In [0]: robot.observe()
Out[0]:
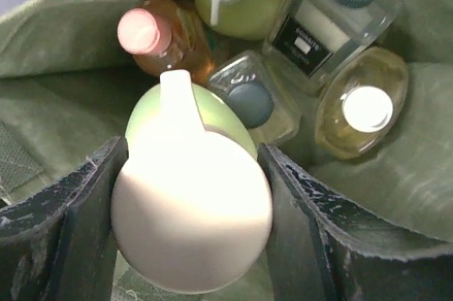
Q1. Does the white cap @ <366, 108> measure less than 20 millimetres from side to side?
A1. nope

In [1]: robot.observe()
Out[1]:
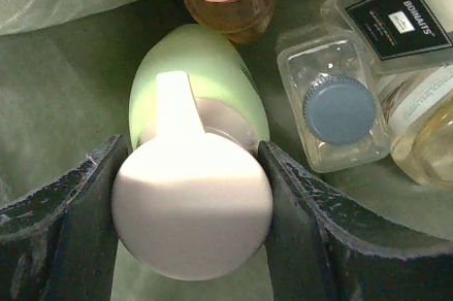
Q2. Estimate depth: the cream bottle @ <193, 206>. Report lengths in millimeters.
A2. around 112 millimetres

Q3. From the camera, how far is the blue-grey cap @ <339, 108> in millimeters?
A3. around 199 millimetres

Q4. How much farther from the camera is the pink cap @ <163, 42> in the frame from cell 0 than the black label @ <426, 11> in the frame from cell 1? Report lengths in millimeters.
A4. 60 millimetres

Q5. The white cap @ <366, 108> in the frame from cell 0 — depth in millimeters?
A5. around 265 millimetres

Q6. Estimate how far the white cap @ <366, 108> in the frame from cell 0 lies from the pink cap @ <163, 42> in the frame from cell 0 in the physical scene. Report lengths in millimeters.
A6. around 149 millimetres

